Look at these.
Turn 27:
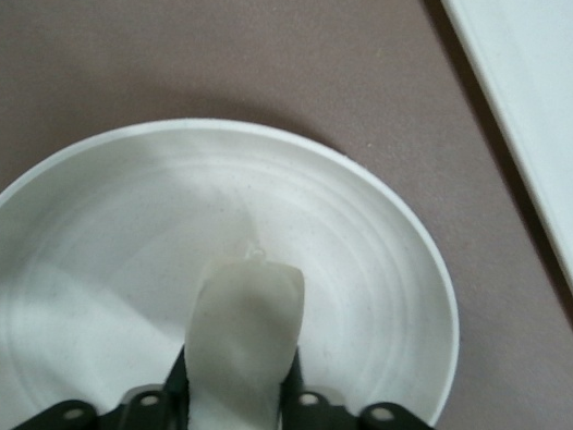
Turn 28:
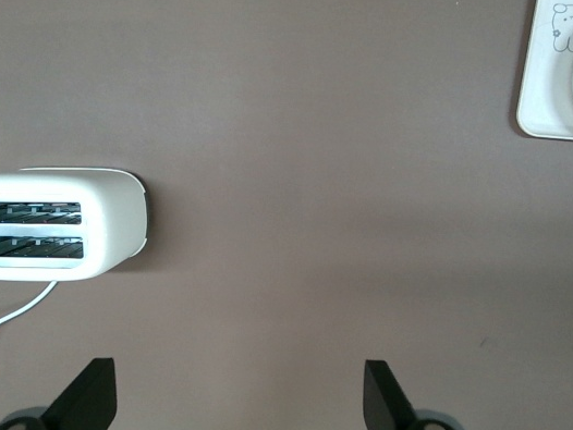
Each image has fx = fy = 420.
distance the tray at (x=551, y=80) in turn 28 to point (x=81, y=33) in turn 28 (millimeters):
684
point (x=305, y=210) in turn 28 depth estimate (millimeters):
649
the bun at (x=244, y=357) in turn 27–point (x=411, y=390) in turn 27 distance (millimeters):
89
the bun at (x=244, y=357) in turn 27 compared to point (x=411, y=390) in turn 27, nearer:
bun at (x=244, y=357) in turn 27
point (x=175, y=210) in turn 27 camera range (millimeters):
160
